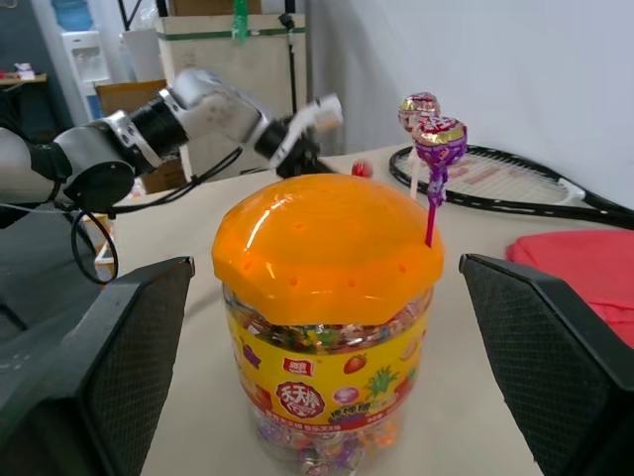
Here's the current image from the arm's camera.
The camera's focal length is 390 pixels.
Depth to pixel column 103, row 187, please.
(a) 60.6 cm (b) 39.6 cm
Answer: (b)
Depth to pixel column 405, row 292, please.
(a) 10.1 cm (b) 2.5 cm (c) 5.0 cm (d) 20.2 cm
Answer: (d)
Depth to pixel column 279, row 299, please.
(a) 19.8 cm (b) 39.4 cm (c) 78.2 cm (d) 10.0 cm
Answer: (a)
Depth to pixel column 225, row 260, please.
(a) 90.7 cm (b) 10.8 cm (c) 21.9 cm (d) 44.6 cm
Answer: (c)
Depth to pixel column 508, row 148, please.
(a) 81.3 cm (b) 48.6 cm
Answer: (a)
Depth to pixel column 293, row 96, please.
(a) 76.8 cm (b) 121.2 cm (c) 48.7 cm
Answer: (b)
